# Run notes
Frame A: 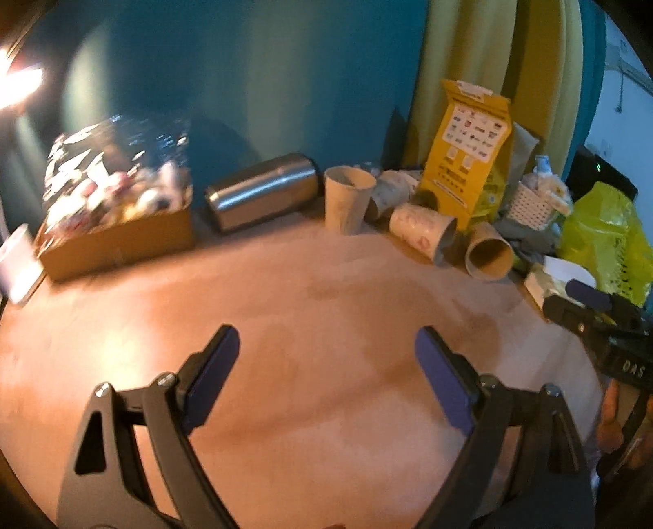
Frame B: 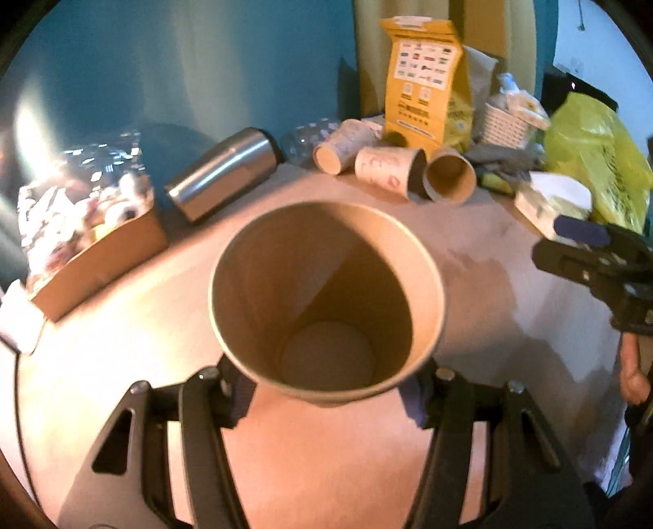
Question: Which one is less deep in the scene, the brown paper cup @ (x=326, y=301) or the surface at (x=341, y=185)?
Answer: the brown paper cup @ (x=326, y=301)

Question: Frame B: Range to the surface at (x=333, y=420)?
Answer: about 15.4 centimeters

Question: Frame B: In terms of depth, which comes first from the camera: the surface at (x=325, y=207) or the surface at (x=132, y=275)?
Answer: the surface at (x=325, y=207)

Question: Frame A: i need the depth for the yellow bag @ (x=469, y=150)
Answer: about 34.5 centimeters

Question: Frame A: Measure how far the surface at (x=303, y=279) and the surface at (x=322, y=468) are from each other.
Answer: about 19.8 centimeters

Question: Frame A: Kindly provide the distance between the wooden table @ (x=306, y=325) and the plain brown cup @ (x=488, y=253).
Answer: about 29.2 centimeters

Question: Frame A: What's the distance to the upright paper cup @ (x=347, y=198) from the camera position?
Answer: about 32.0 centimeters

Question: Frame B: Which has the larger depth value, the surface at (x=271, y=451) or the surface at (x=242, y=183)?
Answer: the surface at (x=242, y=183)

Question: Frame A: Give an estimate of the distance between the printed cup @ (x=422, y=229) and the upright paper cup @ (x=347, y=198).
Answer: about 10.8 centimeters

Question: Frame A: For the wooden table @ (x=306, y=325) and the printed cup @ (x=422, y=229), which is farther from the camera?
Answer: the printed cup

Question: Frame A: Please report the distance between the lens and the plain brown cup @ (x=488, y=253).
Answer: about 32.4 centimeters

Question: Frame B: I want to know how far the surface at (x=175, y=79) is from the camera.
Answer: about 24.3 centimeters

